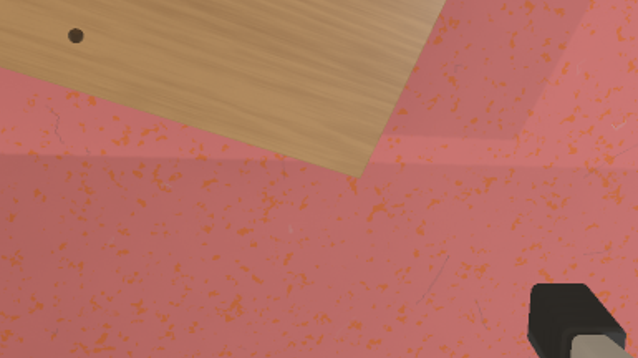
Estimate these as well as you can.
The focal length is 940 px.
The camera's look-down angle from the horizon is 60°.
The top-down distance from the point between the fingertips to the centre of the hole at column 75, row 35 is 0.029m.
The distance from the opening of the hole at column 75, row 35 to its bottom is 0.008m.
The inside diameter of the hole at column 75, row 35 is 0.004m.
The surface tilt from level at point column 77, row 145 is 0°.
